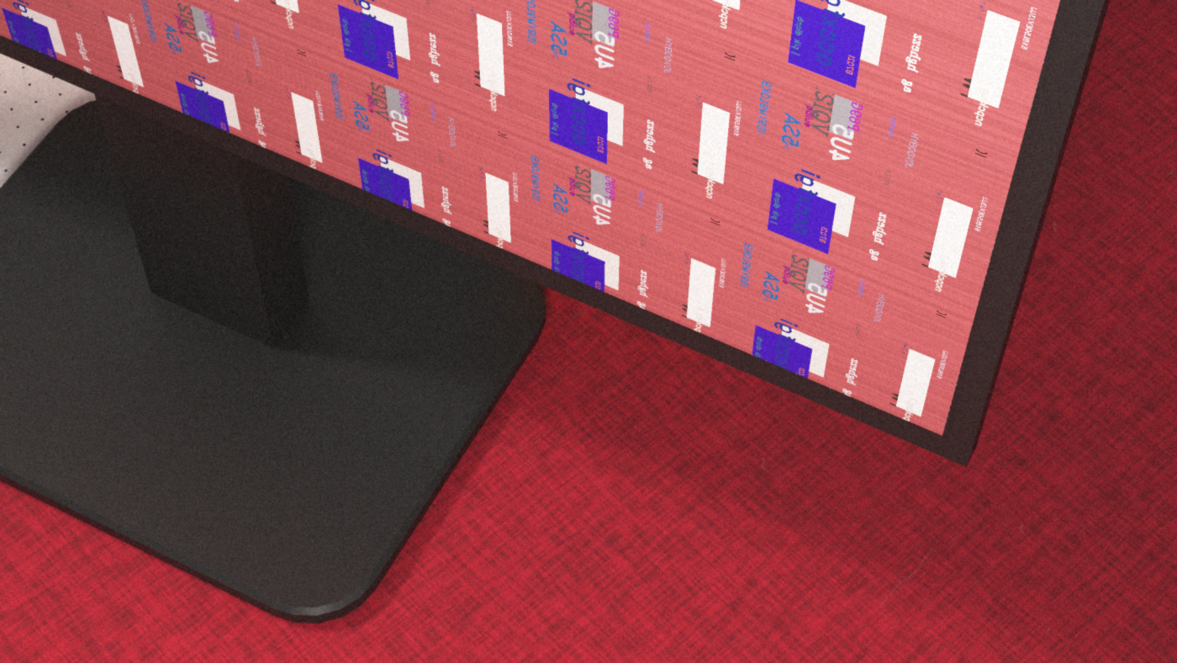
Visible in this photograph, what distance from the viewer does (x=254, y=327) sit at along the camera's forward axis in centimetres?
77.3

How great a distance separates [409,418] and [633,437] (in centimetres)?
8.2

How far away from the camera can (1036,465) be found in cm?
76.3

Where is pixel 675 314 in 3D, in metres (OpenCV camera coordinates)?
(0.025, -0.005, 0.613)

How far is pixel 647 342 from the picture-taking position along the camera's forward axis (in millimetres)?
793

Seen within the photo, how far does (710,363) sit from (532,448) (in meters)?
0.08

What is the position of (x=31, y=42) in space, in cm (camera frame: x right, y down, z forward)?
(-17.9, -9.3, 67.3)

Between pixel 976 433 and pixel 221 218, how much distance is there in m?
0.28

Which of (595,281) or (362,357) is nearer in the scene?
(595,281)

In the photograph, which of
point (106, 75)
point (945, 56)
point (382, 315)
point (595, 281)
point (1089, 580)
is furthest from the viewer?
point (382, 315)

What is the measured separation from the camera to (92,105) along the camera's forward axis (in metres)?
0.85

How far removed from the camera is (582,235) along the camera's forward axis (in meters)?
0.60

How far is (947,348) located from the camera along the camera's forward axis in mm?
562

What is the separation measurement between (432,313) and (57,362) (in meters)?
0.14

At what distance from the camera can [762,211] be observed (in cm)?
55.5

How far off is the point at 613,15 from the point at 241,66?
148 millimetres

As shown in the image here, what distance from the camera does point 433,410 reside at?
2.503 feet

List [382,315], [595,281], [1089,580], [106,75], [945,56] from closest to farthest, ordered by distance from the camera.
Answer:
[945,56], [595,281], [106,75], [1089,580], [382,315]

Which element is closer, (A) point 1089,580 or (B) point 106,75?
(B) point 106,75

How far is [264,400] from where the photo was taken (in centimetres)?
76.5

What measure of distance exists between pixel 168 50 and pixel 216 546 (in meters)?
0.19

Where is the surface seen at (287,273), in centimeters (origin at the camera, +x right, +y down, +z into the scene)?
(-11.0, -2.1, 76.3)
